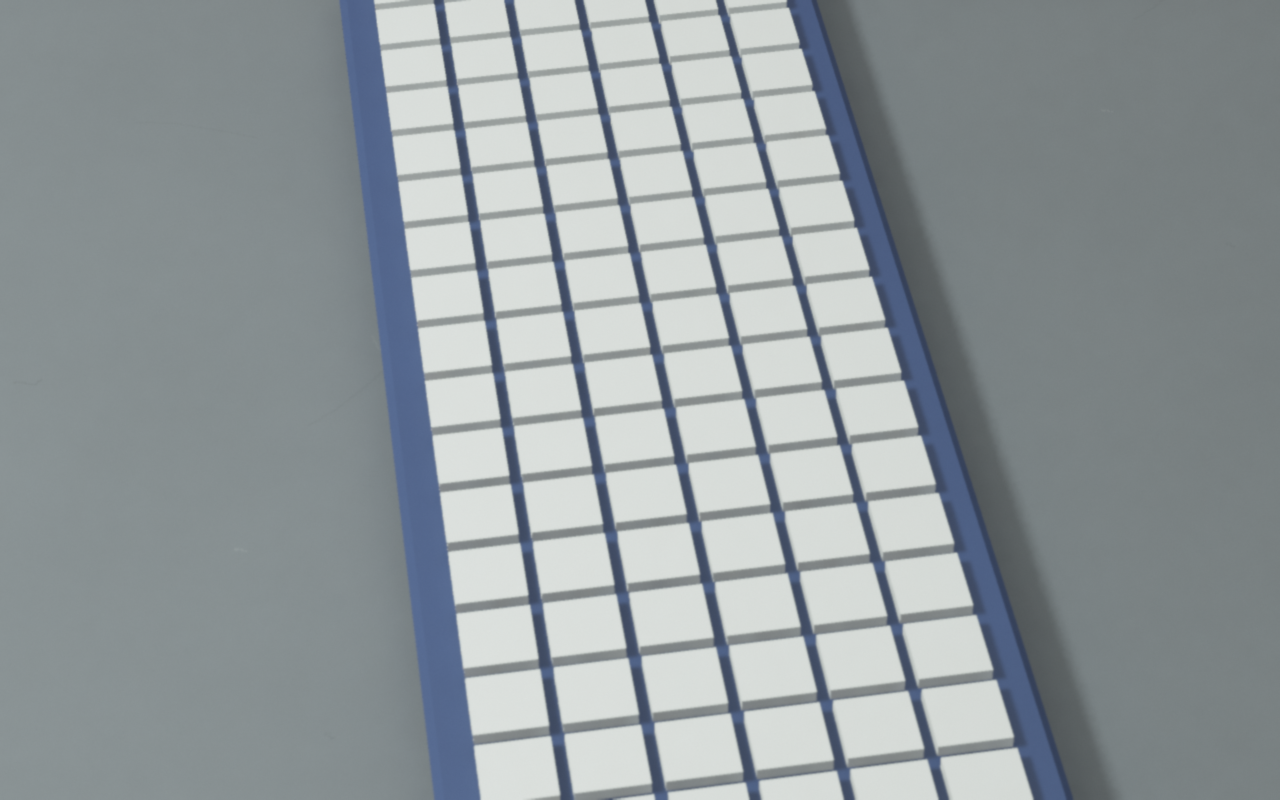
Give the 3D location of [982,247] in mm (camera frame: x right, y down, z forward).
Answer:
(87, -39, 763)

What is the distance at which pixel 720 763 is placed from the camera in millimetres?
618

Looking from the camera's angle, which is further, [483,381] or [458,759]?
[483,381]

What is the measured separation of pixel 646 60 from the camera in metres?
0.80

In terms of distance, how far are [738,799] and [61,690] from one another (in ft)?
0.51

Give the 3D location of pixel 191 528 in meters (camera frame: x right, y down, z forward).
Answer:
(-0.104, 0.030, 0.696)

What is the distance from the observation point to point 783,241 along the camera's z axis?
74.5 centimetres

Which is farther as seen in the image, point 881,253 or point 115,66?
point 115,66

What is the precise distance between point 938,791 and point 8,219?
30.9 centimetres

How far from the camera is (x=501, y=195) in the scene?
75.6 cm

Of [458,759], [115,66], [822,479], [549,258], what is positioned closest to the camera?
[458,759]

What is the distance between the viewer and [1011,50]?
2.703ft

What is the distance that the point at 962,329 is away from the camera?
2.427 ft

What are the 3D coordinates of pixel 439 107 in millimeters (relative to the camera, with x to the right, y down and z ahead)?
(-53, -77, 784)

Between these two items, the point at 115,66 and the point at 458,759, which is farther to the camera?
the point at 115,66

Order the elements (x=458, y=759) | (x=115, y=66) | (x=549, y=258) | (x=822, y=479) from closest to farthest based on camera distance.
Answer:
(x=458, y=759)
(x=822, y=479)
(x=549, y=258)
(x=115, y=66)

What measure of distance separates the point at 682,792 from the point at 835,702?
40 millimetres

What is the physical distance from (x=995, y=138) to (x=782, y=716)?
8.90 inches

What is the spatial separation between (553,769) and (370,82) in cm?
24.7

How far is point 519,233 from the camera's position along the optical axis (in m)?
0.74

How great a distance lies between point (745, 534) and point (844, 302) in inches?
3.23

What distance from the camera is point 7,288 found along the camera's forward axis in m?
0.76

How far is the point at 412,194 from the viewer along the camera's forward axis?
2.484ft
